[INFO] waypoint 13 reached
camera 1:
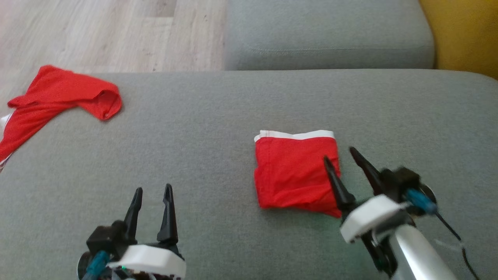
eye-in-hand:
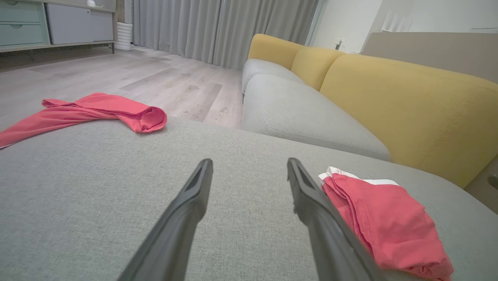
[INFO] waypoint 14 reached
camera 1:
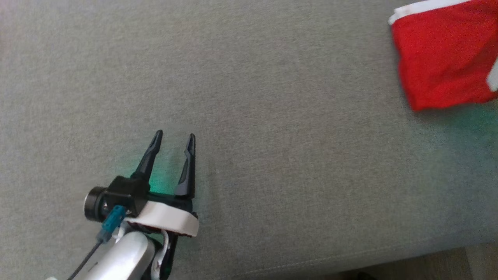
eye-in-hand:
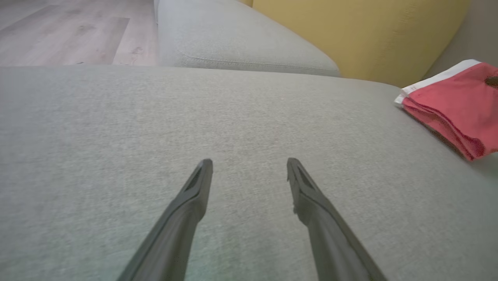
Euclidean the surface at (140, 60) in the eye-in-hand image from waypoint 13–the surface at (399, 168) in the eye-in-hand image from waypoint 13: 2.90 metres
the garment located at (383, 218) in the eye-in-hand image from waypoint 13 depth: 0.23 metres
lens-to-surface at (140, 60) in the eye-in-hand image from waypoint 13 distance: 2.42 metres
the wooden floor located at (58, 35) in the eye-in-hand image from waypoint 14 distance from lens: 1.15 metres
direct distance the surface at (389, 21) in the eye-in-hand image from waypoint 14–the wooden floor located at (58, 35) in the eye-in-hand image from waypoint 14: 1.80 metres
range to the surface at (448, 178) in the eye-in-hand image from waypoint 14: 0.21 metres
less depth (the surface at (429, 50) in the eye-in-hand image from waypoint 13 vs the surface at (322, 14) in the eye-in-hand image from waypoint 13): the surface at (429, 50) in the eye-in-hand image from waypoint 13
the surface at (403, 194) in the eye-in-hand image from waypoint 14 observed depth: 0.17 metres
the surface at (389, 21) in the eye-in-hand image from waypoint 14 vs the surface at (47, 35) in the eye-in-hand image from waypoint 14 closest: the surface at (389, 21) in the eye-in-hand image from waypoint 14
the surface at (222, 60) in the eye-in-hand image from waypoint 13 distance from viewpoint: 3.45 metres
